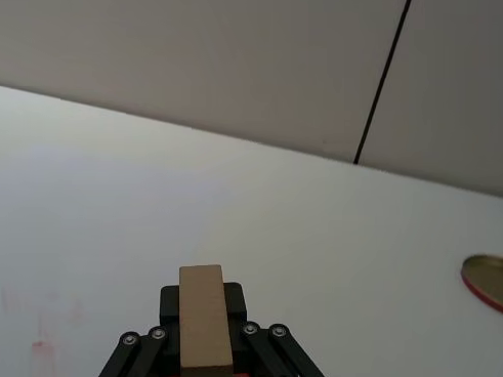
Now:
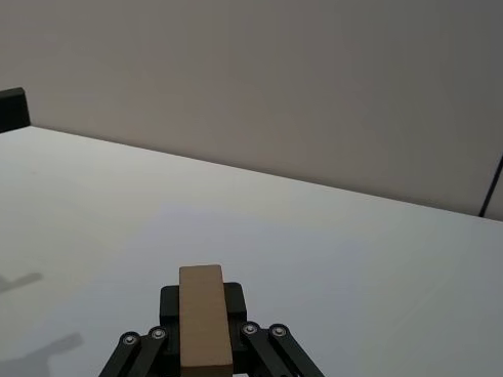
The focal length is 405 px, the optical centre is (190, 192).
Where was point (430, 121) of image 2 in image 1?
[309, 65]
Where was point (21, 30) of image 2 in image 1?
out of view
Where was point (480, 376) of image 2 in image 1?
[309, 304]
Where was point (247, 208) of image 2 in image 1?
[123, 151]
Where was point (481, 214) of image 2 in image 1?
[356, 161]
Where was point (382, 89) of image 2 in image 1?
[264, 30]
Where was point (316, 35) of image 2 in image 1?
out of view
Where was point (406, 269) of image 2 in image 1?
[268, 210]
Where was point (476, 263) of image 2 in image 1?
[338, 205]
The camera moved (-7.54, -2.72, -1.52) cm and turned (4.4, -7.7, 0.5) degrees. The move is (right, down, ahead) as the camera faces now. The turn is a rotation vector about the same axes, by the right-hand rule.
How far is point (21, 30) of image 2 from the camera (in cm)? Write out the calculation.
Same point in image 1: out of view, so can't triangulate
Estimated depth ≈ 61.2 cm
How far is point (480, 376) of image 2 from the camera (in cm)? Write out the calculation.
Same point in image 1: (309, 304)
Lens distortion: small
With the camera's turn undone = (309, 304) rotated by (-4.4, 7.7, -0.5) degrees = (376, 344)
Shift in x = 376 - 480 = -104 px
Pixels from centre = 376 - 190 = 186 px
Depth = (focal length × move right - pixels from centre × move ahead) / shift = (405 × (-7.54) - 186 × (-1.52)) / (-104) = (-3053.7 - (-282.72)) / (-104) = -2770.98 / (-104) = 26.6 cm
